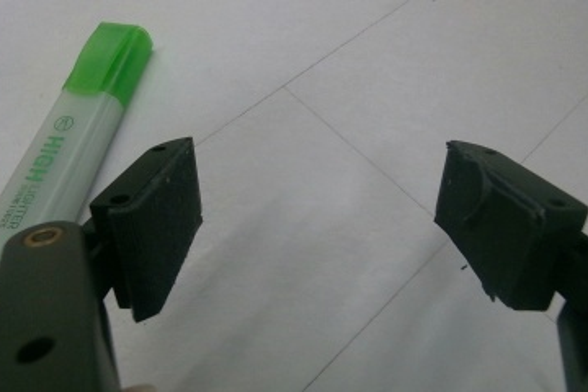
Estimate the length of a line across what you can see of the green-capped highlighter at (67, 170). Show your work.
Real size ≈ 2.4 cm
Opposite edges: (30, 149), (90, 183)
Apparent size = √((90 - 30)² + (183 - 149)²) = 69 px
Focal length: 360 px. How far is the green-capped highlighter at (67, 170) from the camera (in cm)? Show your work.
Distance from the camera = focal length · real size / apparent size = 360 · 2.4 / 69 = 12.5 cm
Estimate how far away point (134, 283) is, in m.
0.076
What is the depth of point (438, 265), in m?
0.122
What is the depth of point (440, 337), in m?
0.112
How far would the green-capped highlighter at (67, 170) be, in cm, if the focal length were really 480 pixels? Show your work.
Distance from the camera = focal length · real size / apparent size = 480 · 2.4 / 69 = 16.7 cm
